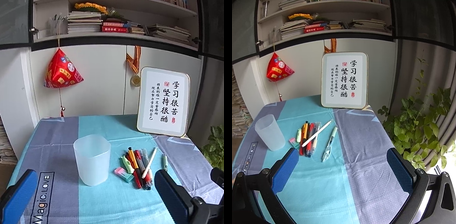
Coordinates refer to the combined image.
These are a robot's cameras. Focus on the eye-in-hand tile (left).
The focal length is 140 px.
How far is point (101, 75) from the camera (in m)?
0.694
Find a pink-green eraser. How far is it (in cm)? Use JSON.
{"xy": [123, 174], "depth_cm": 31.5}
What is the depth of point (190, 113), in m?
0.841
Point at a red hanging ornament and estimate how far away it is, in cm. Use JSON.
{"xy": [63, 72], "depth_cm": 55.6}
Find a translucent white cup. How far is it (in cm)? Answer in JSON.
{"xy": [92, 159], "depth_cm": 25.4}
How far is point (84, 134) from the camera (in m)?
0.474
